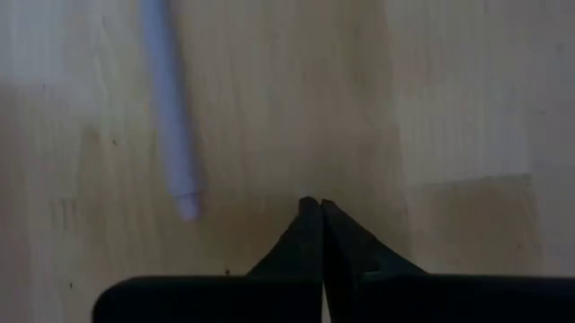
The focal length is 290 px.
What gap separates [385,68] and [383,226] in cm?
6.1

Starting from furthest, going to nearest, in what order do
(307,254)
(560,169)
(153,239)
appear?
(153,239), (560,169), (307,254)

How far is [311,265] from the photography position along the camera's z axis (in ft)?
0.200

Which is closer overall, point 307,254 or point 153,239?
point 307,254

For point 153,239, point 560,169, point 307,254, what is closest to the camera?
point 307,254

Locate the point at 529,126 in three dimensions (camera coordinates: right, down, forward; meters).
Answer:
(0.086, -0.014, 0.103)

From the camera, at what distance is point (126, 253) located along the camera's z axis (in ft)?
0.431

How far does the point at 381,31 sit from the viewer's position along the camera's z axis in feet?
0.368

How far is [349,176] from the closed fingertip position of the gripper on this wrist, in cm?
2.0

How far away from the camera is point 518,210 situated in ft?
0.340

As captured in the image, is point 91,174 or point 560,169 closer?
point 560,169

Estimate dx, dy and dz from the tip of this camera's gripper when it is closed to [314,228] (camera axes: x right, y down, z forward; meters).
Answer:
(-0.003, -0.001, -0.030)

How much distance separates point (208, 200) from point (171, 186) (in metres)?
0.019

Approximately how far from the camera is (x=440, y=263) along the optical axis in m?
0.108

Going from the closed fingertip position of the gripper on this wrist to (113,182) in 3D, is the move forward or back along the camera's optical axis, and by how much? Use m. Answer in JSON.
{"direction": "forward", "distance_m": 0.023}

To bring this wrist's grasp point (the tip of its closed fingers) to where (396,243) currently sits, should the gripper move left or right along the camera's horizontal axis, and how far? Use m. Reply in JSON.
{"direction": "right", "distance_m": 0.031}

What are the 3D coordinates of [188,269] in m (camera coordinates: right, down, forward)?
(-0.044, 0.046, 0.126)

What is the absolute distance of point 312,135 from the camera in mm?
117

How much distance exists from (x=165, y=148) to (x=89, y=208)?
0.159 ft

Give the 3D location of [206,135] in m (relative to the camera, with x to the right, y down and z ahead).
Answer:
(-0.036, -0.012, 0.125)

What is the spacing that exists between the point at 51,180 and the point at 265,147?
0.107 m

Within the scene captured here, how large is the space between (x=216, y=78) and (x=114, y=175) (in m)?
0.065

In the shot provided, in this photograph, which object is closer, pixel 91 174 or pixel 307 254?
pixel 307 254

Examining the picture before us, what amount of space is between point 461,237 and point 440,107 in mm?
49

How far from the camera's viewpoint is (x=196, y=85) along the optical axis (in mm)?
126

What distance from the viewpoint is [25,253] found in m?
0.141

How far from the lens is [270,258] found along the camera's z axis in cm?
6.3
